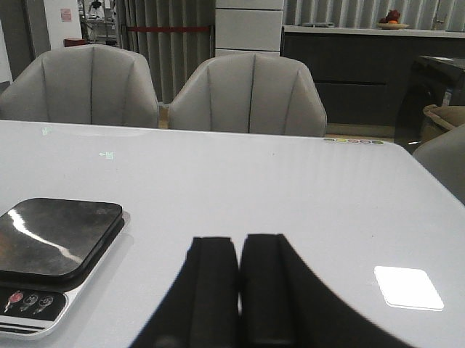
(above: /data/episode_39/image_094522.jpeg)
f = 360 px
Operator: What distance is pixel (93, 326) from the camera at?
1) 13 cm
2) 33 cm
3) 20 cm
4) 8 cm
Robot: 2) 33 cm
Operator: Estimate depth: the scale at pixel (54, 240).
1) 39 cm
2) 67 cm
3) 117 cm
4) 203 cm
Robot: 1) 39 cm
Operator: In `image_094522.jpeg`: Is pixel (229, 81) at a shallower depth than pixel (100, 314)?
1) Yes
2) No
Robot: 2) No
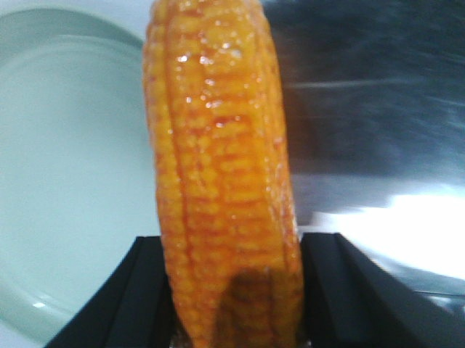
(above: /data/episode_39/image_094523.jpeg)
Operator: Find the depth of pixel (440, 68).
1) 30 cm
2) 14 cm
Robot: 2) 14 cm
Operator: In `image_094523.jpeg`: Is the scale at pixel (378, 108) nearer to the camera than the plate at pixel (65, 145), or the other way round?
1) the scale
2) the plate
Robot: 1) the scale
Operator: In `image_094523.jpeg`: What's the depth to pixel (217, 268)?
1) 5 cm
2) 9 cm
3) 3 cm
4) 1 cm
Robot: 2) 9 cm
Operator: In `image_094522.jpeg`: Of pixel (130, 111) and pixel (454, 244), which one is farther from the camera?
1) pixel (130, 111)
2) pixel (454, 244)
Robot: 1) pixel (130, 111)
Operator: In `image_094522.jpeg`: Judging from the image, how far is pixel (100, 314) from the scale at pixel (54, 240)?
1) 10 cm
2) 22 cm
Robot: 1) 10 cm
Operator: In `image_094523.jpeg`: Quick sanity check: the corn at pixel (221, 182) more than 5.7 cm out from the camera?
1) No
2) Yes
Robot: 2) Yes
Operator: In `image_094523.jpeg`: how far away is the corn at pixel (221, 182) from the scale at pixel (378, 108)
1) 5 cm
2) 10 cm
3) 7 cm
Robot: 2) 10 cm
